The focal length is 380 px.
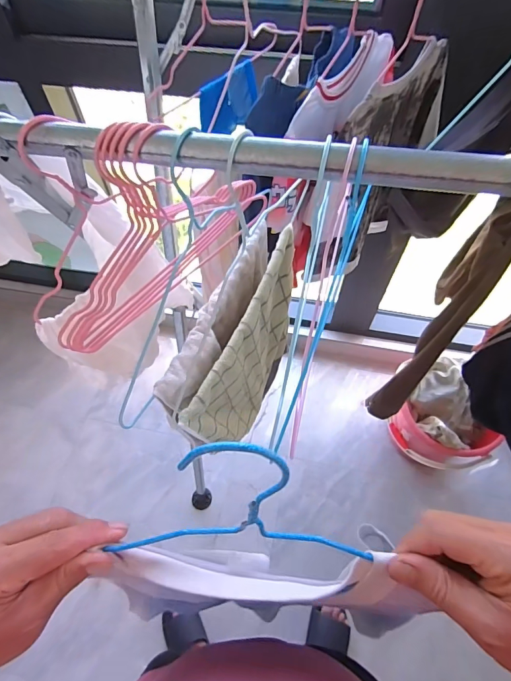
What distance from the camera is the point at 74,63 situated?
1.04 metres

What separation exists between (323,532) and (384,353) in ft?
2.43

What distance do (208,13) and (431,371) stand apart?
1.09 m

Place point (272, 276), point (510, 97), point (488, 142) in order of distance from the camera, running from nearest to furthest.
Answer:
point (272, 276) < point (510, 97) < point (488, 142)

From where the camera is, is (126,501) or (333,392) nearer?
(126,501)

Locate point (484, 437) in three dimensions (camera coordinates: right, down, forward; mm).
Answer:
(711, 308, 1176)

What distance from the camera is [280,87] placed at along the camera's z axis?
24.07 inches

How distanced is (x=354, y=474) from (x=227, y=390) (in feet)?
3.42

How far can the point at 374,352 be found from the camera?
1.58 meters

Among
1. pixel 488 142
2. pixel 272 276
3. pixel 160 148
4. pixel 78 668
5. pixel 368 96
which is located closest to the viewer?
pixel 160 148

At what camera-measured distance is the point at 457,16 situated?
2.372 feet

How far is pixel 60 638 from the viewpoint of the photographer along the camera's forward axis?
1129 millimetres

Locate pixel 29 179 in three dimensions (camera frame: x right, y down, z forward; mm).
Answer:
(-230, -161, 398)

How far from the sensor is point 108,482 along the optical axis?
142.1 cm

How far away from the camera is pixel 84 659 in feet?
3.73

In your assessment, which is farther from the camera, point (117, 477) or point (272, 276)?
point (117, 477)

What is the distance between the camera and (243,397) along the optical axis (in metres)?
0.61

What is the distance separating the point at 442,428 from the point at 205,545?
88.1cm

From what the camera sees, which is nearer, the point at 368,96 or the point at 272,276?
the point at 272,276

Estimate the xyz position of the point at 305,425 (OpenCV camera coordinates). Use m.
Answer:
(0.205, 0.359, 1.550)

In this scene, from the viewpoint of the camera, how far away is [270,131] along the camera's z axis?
64.4 cm

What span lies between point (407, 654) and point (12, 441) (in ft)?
5.28

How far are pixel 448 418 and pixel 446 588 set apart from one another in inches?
43.91
